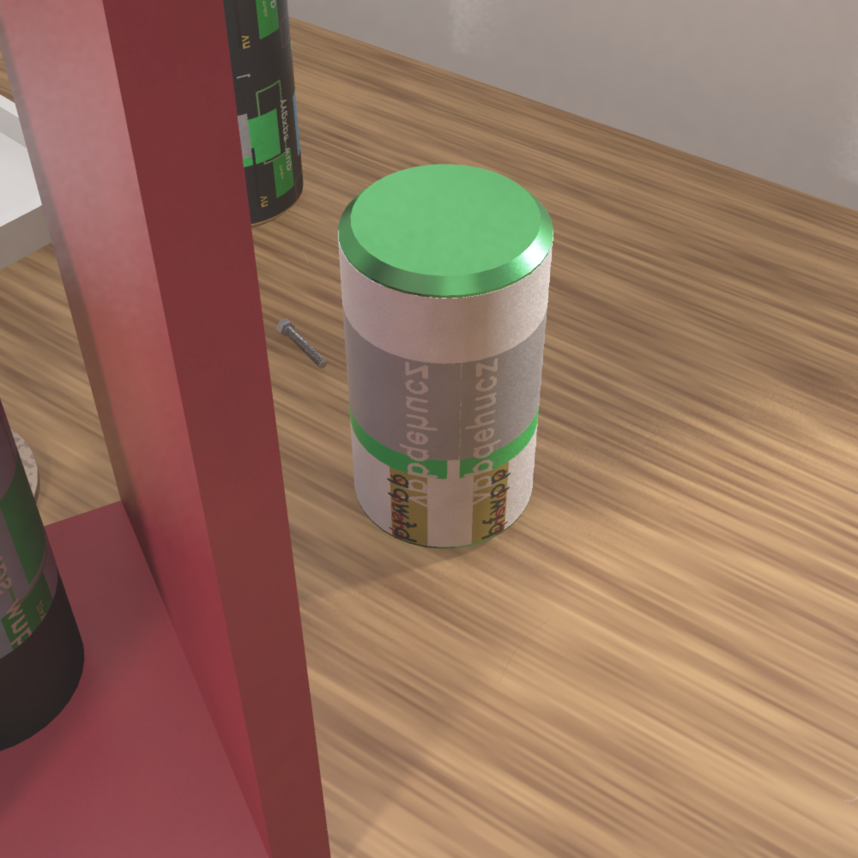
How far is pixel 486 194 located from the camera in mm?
386

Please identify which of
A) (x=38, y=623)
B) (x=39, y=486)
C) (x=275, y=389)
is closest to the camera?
(x=38, y=623)

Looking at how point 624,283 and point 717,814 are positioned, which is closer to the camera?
point 717,814

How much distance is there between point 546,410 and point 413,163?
0.18 meters

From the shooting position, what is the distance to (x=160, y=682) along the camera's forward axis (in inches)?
15.13

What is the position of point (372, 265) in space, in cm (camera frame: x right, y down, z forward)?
(-1.6, -4.8, 36.3)

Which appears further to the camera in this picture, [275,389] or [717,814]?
[275,389]

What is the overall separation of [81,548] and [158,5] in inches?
11.26

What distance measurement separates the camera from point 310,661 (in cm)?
40.9

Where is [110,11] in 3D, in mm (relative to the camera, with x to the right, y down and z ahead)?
(-42, -55, 164)

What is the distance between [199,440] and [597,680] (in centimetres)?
22.0

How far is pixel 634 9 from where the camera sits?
25.77 inches

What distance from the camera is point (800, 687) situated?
1.317 ft

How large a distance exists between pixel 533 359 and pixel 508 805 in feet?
0.45

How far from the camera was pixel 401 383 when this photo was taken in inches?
15.17

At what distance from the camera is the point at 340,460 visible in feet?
1.55

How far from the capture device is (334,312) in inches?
21.11
